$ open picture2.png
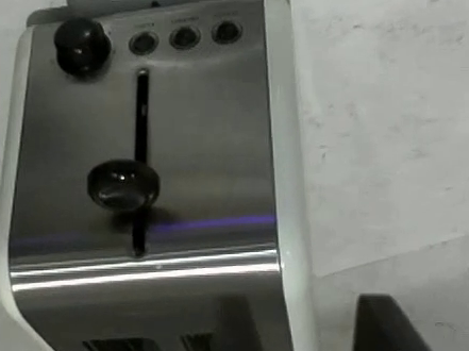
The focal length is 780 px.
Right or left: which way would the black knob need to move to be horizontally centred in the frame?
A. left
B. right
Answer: B.
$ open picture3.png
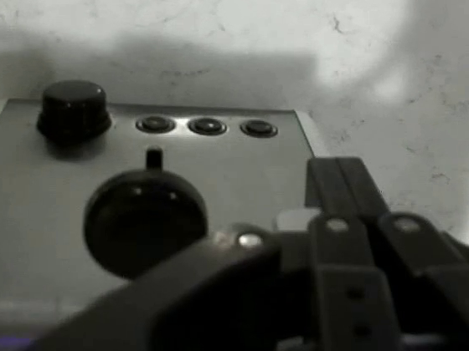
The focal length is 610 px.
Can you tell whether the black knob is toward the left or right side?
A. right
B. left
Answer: B.
